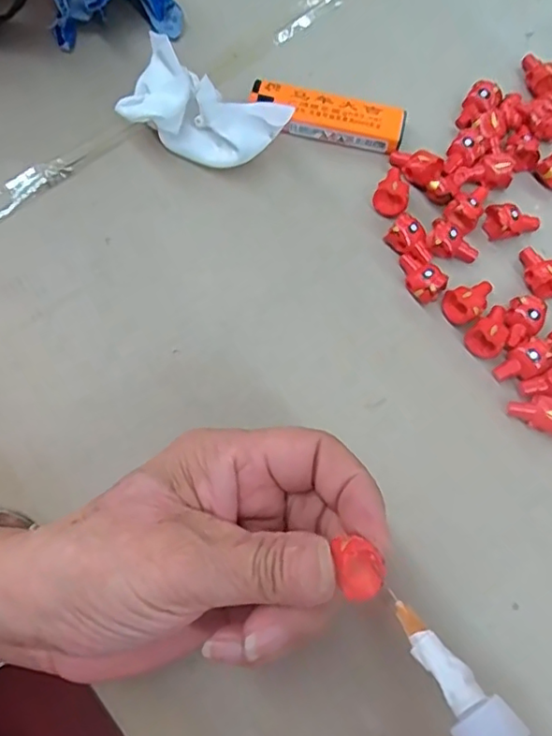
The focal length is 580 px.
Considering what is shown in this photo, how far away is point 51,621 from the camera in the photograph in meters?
0.179

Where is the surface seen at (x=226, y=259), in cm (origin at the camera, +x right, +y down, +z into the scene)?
(-2.4, -5.3, 28.3)

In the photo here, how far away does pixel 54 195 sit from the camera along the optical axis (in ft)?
0.971

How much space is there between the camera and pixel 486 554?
0.246m

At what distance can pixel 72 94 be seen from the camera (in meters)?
0.313

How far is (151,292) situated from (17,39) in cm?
18.1

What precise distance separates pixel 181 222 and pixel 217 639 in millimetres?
194

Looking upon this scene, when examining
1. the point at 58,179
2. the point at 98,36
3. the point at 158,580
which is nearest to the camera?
the point at 158,580

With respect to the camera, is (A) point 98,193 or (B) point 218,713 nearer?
(B) point 218,713

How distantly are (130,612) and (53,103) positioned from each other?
0.880ft

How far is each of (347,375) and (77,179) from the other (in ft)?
0.566

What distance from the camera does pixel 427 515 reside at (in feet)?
0.820

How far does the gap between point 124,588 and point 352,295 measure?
0.558 feet

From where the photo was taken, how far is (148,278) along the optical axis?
279 millimetres

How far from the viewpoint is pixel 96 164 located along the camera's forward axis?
0.302 metres

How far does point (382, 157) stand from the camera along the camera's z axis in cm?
30.0

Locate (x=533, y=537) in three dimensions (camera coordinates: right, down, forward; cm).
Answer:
(11.1, 7.3, 24.8)

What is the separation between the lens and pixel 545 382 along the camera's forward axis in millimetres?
256

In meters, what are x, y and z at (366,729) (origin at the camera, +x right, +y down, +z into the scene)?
(0.035, 0.140, 0.223)

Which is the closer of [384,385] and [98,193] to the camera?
[384,385]

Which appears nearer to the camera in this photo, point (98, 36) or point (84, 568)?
point (84, 568)

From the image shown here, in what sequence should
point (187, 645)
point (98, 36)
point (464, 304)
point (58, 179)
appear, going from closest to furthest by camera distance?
point (187, 645) → point (464, 304) → point (58, 179) → point (98, 36)

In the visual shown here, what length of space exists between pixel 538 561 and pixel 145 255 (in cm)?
22.7
